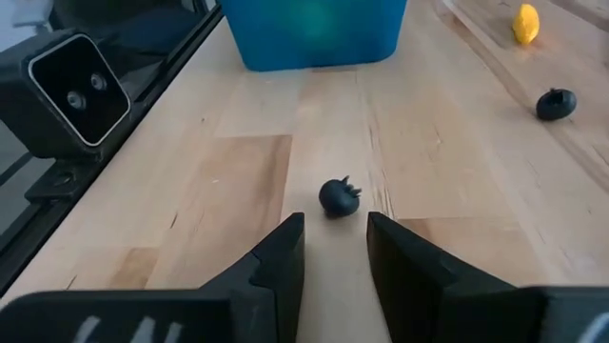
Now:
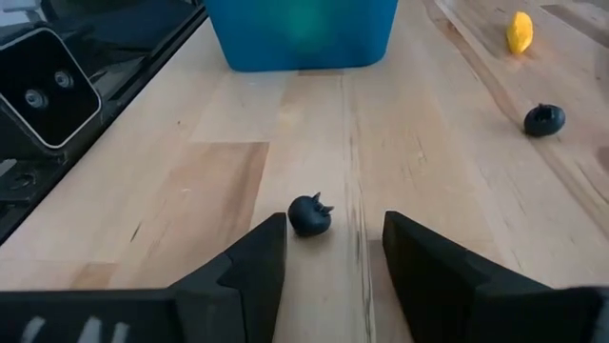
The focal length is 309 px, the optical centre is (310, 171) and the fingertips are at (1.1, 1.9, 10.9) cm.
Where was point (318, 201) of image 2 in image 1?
[347, 183]
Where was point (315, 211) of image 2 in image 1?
[345, 193]
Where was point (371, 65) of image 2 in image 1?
[383, 60]
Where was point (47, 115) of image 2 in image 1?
[85, 115]
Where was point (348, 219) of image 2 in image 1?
[375, 202]
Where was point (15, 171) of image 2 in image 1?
[56, 170]
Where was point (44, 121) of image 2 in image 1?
[83, 121]
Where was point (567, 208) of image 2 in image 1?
[584, 184]
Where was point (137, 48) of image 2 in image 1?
[156, 52]
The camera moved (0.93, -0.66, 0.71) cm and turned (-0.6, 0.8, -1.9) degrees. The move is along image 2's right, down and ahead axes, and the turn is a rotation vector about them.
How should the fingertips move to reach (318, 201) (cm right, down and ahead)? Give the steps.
In image 1: (347, 183)
Lens distortion: small
Without the rotation = (347, 183) rotated by (0.6, -0.8, 1.9) degrees = (342, 181)
Shift in x = 342 − 318 = 24 px
Pixels from centre = 342 − 310 = 32 px
Depth = (focal length × move right − pixels from centre × move ahead) / shift = (309 × 0.93 − 32 × 0.71) / 24 = (287.37 − 22.72) / 24 = 264.65 / 24 = 11.0 cm
Right of the camera = (x − centre x) × depth / focal length = (318 − 310) × 11.0 / 309 = 0.3 cm
Down from the camera = (y − centre y) × depth / focal length = (201 − 171) × 11.0 / 309 = 1.1 cm
From the fingertips = (right, down, depth) − fingertips = (0.3, 1.1, 11.0) − (1.1, 1.9, 10.9) = (-0.8, -0.8, 0.1) cm
Between the fingers? yes
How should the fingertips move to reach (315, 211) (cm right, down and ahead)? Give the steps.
In image 1: (345, 193)
Lens distortion: small
Without the rotation = (345, 193) rotated by (0.6, -0.8, 1.9) degrees = (340, 191)
Shift in x = 340 − 315 = 25 px
Pixels from centre = 340 − 310 = 30 px
Depth = (focal length × move right − pixels from centre × move ahead) / shift = (309 × 0.93 − 30 × 0.71) / 25 = (287.37 − 21.3) / 25 = 266.07 / 25 = 10.6 cm
Right of the camera = (x − centre x) × depth / focal length = (315 − 310) × 10.6 / 309 = 0.2 cm
Down from the camera = (y − centre y) × depth / focal length = (211 − 171) × 10.6 / 309 = 1.4 cm
From the fingertips = (right, down, depth) − fingertips = (0.2, 1.4, 10.6) − (1.1, 1.9, 10.9) = (-0.9, -0.5, -0.3) cm
Between the fingers? yes
